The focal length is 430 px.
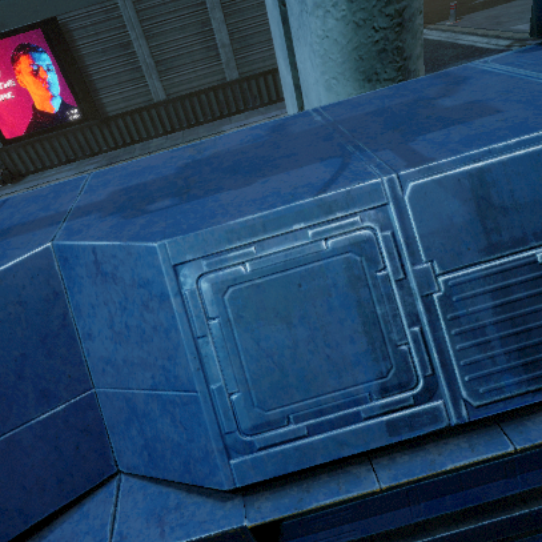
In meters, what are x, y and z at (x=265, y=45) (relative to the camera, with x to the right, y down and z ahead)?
(-0.12, -5.41, 10.80)

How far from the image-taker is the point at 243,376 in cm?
151

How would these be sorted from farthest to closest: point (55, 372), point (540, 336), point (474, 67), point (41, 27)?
point (41, 27)
point (474, 67)
point (55, 372)
point (540, 336)

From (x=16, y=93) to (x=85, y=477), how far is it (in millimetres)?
11474

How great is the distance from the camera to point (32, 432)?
1.64m

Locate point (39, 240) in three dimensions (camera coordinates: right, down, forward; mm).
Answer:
(-996, -124, 1859)

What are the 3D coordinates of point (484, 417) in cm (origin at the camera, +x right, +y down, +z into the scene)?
(77, 53, 149)

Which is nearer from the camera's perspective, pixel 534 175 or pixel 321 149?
pixel 534 175

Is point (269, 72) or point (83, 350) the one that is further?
point (269, 72)

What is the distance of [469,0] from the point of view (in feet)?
59.7

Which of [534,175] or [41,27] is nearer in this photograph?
[534,175]

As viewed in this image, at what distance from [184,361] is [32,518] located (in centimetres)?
86

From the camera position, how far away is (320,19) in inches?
113

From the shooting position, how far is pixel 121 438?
1.71m

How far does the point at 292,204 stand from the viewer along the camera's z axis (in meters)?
1.56

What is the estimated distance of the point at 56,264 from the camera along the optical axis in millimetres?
1801

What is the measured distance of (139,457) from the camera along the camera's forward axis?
1.67 metres

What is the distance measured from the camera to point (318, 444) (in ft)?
4.87

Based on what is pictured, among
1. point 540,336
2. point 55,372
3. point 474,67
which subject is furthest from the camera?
point 474,67

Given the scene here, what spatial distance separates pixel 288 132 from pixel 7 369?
170 centimetres

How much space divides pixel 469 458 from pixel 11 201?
261 centimetres

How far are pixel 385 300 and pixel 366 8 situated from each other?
2132mm

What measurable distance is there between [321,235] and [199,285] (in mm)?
479
